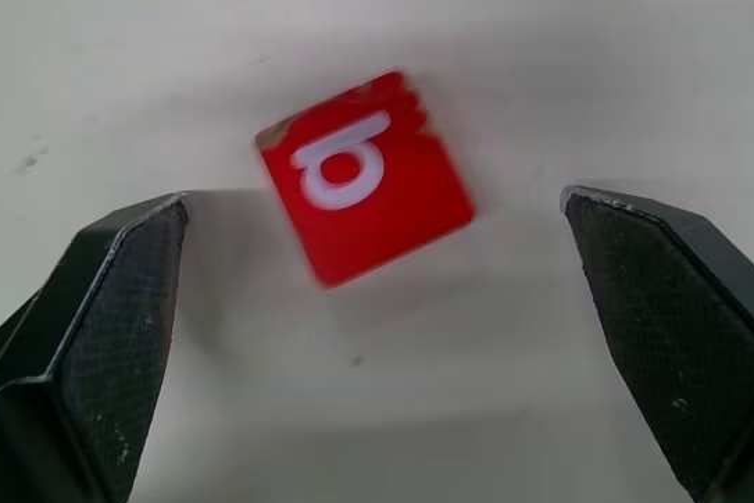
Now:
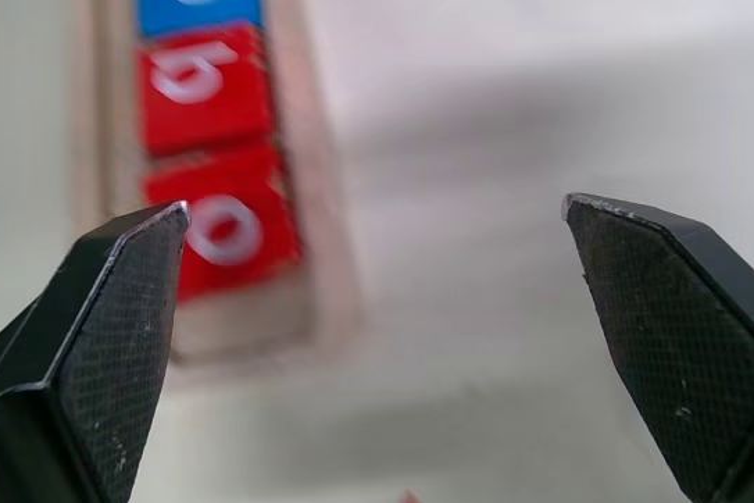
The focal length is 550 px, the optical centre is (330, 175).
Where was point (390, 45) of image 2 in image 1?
out of view
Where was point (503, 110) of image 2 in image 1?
out of view
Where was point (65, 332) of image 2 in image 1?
on the gripper
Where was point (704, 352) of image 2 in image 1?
on the gripper
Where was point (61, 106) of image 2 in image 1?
out of view
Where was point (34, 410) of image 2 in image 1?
on the gripper
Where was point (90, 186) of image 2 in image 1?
out of view
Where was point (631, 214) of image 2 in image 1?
on the gripper
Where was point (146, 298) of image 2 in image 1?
on the gripper
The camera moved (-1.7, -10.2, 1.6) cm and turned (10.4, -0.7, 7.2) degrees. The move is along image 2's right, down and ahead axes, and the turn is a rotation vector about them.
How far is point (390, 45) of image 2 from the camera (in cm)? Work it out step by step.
Same point in image 1: out of view, so can't triangulate
Depth: about 15.0 cm
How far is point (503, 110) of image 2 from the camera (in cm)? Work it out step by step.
Same point in image 1: out of view, so can't triangulate
Depth: about 14.1 cm
